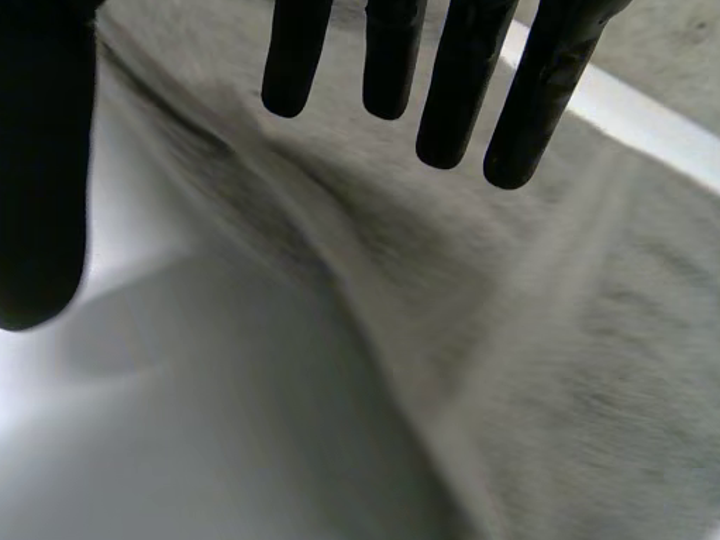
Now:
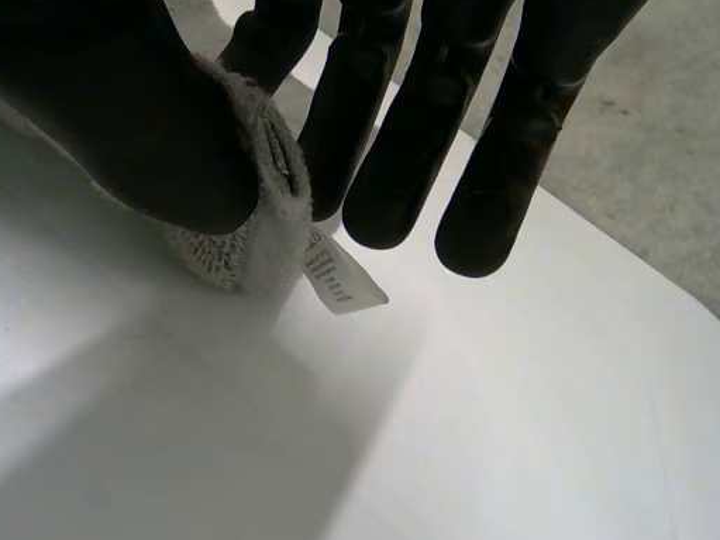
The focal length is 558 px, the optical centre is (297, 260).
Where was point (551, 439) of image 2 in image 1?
out of view
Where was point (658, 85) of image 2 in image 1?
out of view
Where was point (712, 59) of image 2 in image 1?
out of view
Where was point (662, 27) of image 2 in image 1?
out of view
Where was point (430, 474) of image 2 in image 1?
out of view
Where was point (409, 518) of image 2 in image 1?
out of view
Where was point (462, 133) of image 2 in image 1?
out of view
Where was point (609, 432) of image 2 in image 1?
out of view
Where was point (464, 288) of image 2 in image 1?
out of view
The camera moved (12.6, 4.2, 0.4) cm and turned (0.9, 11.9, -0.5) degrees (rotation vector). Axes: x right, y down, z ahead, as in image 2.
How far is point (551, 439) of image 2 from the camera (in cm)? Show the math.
Same point in image 1: out of view, so can't triangulate
Depth ~ 25.0 cm
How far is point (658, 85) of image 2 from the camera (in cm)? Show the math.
Same point in image 1: out of view, so can't triangulate
Depth ~ 54.9 cm
